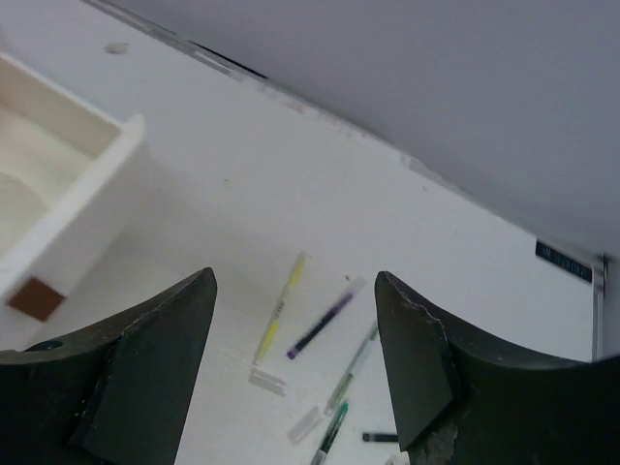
Work out how far the point at <340, 212> is from the camera's viewpoint. [inches]
The range from the camera to the point at <340, 212> is 21.3 in.

please estimate depth for the point at <349, 305>
[inches]
The distance from the camera to the point at <349, 305> is 19.2 in.

At what distance from the camera does the point at <427, 354> appear in inches?
From the lens, the point at <427, 354> is about 3.4 in away.

depth check: the point at <314, 203> beyond the point at <266, 402>?
Yes

Camera-to-point at <155, 180> range in inches?
From the viewpoint of this photo, the point at <155, 180> is 19.2 in away.

